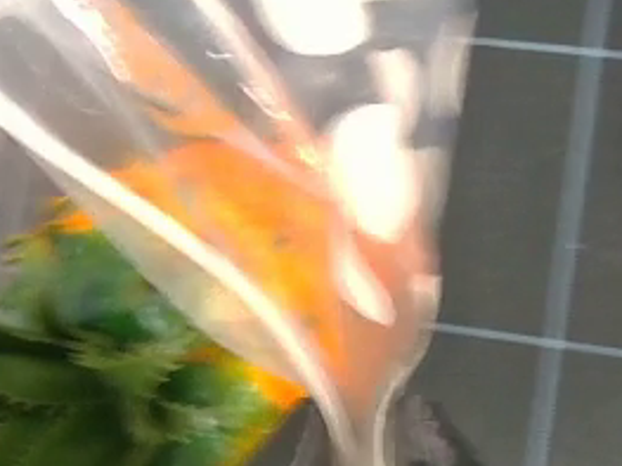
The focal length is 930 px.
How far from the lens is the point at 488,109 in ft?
1.118

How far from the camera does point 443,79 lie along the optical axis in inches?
13.54

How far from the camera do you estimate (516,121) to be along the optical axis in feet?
1.107

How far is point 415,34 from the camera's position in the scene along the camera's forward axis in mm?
349

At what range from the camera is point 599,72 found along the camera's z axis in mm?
335

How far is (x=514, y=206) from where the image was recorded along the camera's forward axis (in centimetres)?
33.1

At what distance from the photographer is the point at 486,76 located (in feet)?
1.126

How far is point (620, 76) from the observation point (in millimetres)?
333

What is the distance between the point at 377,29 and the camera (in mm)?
346
